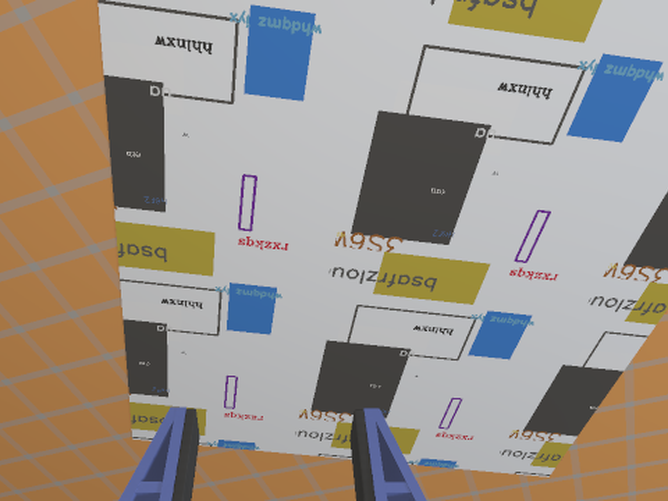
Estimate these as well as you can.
The depth of the point at (447, 240) is 0.206 meters.
Along the camera's viewing axis, the point at (294, 192) is 0.192 meters out.
The distance of the point at (59, 22) from the point at (532, 7) is about 0.131 meters.
The point at (59, 22) is at a depth of 0.156 meters.
Between the point at (526, 194) and the point at (366, 196), the distance is 0.053 meters.
